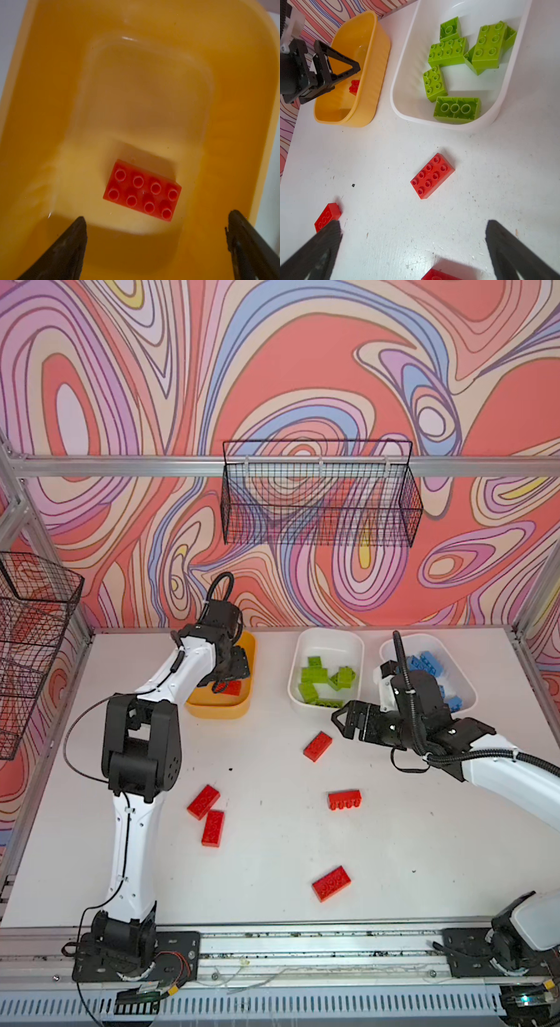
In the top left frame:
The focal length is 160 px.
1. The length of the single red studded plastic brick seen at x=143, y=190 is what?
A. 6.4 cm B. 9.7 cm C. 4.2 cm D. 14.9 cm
A
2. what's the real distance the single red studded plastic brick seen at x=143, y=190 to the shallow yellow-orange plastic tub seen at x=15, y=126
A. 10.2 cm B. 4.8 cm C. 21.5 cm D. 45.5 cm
A
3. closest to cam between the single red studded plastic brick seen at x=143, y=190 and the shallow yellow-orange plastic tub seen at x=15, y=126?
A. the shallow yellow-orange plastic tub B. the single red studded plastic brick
A
